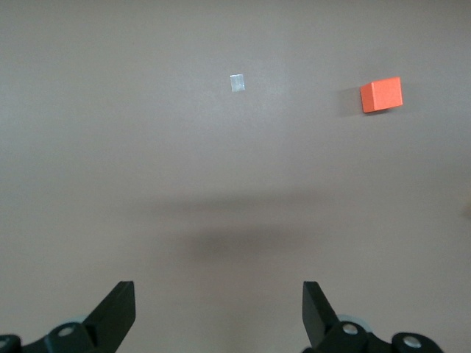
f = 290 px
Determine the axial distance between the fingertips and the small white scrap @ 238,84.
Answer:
383 millimetres
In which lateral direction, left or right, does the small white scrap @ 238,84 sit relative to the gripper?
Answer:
right
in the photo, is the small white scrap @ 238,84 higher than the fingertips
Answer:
yes
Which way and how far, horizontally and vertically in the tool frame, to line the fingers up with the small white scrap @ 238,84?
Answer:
right: 10 millimetres, up: 205 millimetres
